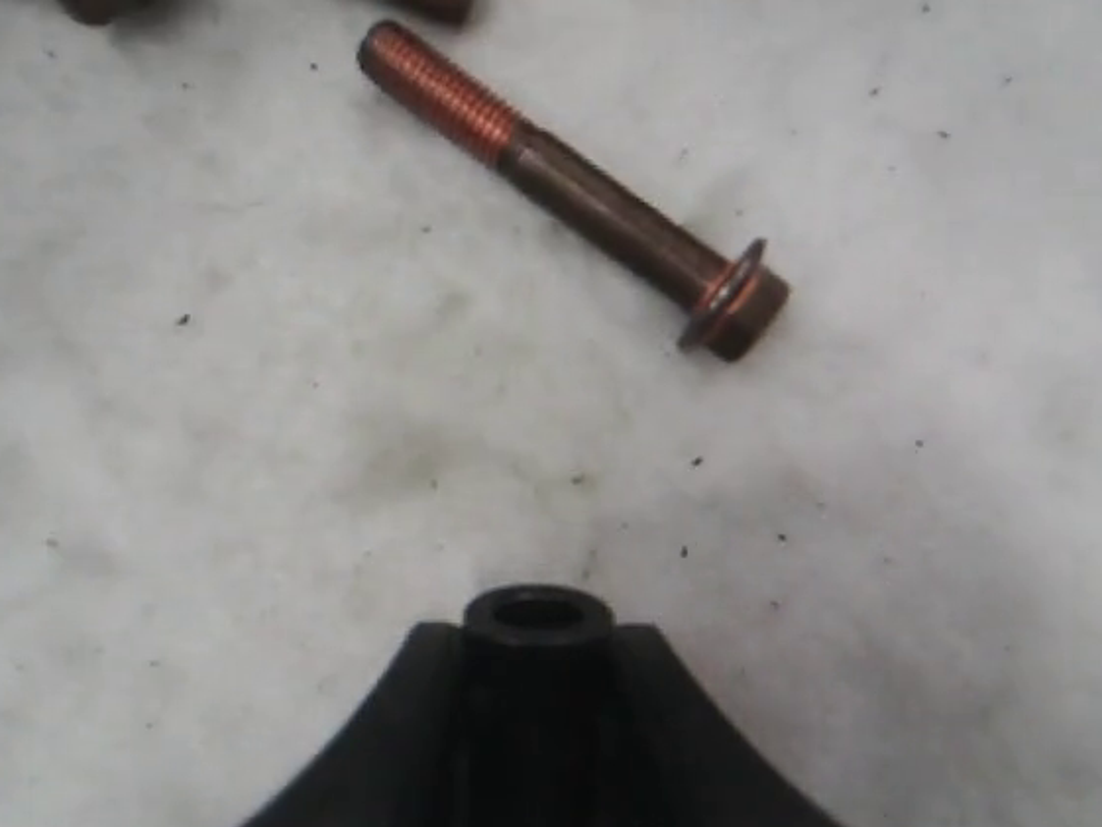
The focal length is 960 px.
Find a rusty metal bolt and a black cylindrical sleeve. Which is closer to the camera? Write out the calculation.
Rusty metal bolt: at (580, 187), depth ≈ 14.9 cm
Black cylindrical sleeve: at (539, 776), depth ≈ 10.6 cm
Compare the depths: 10.6 < 14.9
Closer to the camera: black cylindrical sleeve
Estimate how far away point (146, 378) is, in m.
0.158
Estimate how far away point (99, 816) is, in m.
0.161
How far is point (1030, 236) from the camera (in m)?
0.163
